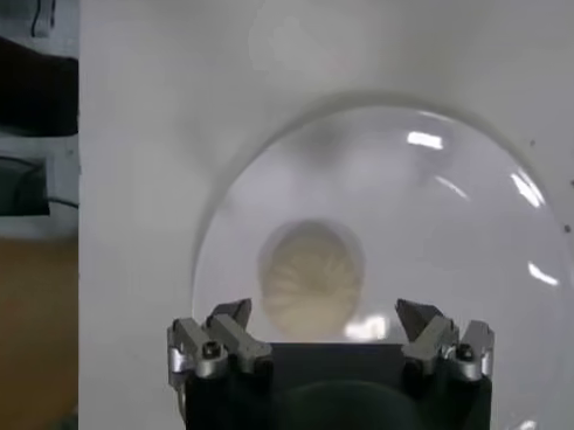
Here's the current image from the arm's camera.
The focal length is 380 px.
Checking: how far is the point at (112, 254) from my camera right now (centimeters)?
33 centimeters from the camera.

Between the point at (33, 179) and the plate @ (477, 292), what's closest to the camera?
The plate @ (477, 292) is closer to the camera.

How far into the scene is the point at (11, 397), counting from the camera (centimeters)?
Approximately 110 centimeters.

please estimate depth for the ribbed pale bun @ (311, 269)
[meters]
0.32 meters, roughly.

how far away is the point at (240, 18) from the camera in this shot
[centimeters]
Close to 34 centimeters.

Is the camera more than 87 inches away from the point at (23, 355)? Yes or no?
No.

